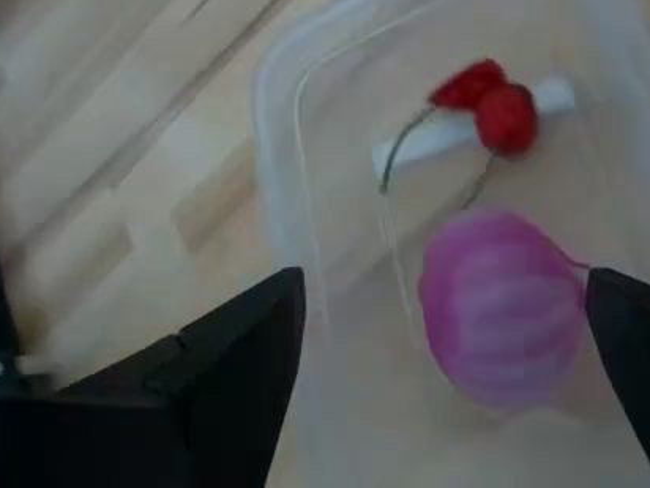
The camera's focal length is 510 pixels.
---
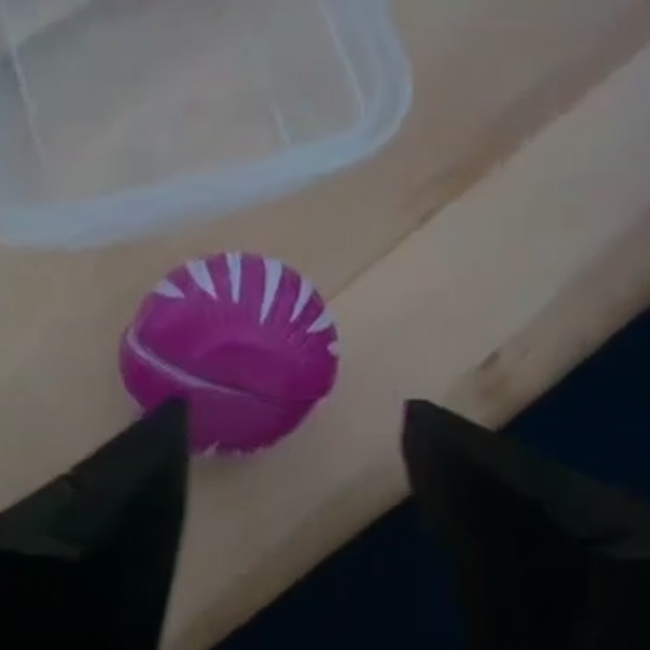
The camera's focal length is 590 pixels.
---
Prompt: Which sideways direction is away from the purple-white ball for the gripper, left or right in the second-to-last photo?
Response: left

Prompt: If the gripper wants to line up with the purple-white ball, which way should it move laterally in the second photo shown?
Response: left

